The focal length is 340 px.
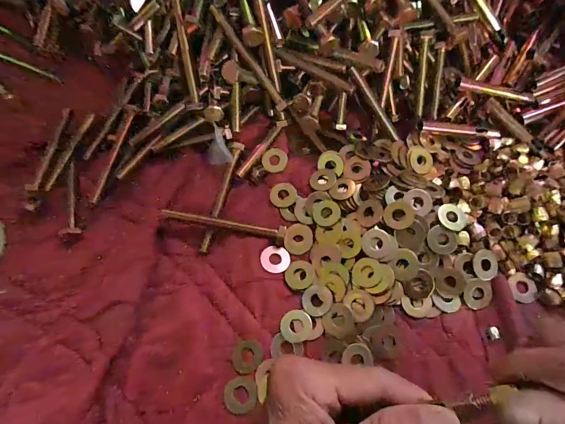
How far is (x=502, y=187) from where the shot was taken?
0.919 ft

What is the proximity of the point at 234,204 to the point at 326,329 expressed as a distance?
13.5 centimetres

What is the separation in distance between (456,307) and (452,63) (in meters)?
0.248

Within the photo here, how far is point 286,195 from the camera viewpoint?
0.311 metres

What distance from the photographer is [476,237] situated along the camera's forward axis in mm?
269

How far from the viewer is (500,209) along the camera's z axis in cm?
27.3

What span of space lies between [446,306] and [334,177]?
0.474 ft

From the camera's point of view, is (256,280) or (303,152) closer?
(256,280)

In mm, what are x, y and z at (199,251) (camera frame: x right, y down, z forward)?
(-69, 33, 294)

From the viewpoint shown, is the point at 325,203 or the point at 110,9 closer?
the point at 325,203

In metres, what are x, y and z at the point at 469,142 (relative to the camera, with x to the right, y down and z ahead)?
(0.184, -0.069, 0.319)

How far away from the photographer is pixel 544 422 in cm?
13.8

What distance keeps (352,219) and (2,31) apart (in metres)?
0.451

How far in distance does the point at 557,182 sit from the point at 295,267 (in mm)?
243

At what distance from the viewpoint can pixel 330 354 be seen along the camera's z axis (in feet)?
0.843

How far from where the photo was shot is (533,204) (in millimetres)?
266

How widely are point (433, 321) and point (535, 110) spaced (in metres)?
0.232

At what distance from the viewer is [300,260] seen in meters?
0.286

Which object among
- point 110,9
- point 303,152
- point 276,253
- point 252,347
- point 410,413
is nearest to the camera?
point 410,413

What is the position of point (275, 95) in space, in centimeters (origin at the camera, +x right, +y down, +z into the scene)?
(-0.6, -10.6, 30.8)

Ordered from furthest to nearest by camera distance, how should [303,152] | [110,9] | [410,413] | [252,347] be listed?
[110,9] → [303,152] → [252,347] → [410,413]

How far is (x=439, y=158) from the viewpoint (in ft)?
1.048

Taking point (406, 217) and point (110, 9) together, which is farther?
point (110, 9)
